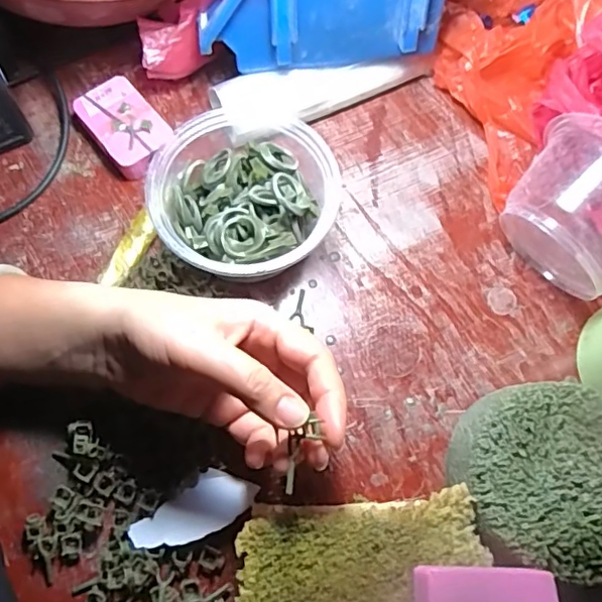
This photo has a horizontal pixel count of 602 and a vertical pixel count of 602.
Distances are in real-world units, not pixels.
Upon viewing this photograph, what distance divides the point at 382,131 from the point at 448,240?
99mm

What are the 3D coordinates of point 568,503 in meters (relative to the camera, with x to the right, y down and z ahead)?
(0.137, 0.104, 0.301)

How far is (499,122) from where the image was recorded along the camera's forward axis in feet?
1.368

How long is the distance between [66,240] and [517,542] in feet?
1.086

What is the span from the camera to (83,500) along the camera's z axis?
0.321 meters

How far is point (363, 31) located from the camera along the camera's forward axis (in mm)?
393

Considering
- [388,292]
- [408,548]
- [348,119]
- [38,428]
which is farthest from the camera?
[348,119]

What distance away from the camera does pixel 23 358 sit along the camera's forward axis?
0.989 ft

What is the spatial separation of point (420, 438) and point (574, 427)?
0.084 m

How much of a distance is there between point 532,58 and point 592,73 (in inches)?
2.59

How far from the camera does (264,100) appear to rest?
16.04 inches

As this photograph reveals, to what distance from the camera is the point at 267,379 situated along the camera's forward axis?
0.264 meters

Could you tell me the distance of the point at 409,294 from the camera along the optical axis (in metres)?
0.384

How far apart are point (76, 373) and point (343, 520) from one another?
0.162 meters

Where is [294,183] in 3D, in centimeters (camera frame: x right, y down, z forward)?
(-0.4, -7.3, 34.9)

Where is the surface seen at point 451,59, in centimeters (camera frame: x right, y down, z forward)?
(11.1, -18.0, 42.8)

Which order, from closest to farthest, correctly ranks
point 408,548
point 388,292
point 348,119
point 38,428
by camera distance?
point 408,548 → point 38,428 → point 388,292 → point 348,119

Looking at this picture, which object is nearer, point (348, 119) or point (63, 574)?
point (63, 574)

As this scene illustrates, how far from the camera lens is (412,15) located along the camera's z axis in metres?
0.379

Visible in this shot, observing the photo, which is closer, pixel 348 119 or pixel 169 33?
pixel 169 33

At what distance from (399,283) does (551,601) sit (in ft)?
0.641

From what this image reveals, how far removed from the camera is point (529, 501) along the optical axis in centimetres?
30.2

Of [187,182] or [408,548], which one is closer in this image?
[408,548]
